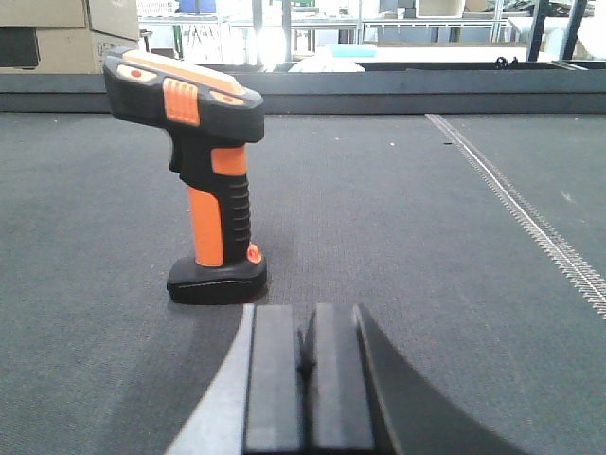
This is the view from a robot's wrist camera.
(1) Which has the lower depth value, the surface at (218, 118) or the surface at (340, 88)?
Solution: the surface at (218, 118)
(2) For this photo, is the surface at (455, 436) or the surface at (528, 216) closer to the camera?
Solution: the surface at (455, 436)
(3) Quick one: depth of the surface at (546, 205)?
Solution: 53.6 centimeters
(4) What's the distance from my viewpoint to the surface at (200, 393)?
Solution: 29.1 centimeters
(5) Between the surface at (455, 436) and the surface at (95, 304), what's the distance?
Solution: 35.9 centimeters
